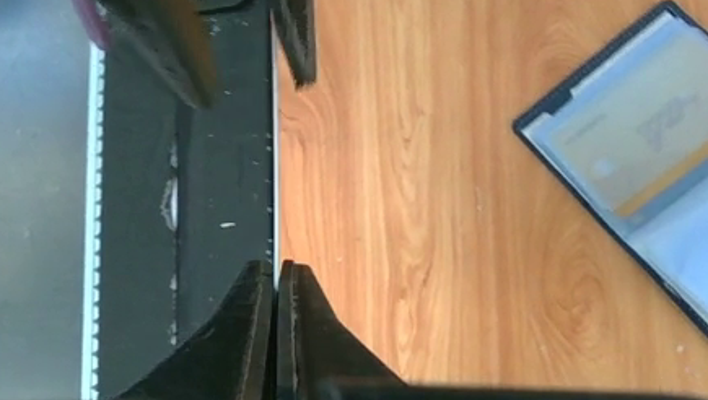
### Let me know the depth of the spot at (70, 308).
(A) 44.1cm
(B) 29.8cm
(A)

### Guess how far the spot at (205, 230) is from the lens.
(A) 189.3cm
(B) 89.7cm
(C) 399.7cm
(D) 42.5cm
(D)

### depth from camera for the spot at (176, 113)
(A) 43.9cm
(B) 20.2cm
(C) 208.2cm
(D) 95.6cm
(A)

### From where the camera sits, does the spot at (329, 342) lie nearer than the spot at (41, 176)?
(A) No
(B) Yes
(B)

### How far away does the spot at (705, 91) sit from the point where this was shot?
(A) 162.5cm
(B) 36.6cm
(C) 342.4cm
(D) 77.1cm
(B)

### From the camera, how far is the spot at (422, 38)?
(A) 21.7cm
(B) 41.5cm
(B)

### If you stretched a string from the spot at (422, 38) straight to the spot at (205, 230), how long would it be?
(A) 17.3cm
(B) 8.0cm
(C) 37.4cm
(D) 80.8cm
(A)

